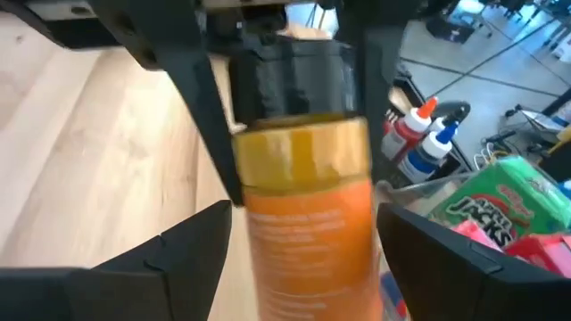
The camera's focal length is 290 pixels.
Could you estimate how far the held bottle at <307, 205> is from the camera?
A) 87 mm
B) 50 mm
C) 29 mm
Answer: A
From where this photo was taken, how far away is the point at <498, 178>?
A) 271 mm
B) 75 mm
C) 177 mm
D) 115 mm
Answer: A
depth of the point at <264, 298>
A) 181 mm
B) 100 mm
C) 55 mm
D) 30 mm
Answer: B
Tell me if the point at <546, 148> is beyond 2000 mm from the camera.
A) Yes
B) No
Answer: A
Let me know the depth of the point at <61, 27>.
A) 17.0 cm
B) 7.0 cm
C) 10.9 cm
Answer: C
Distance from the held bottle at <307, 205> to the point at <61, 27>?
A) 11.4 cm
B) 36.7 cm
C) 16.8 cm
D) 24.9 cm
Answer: A
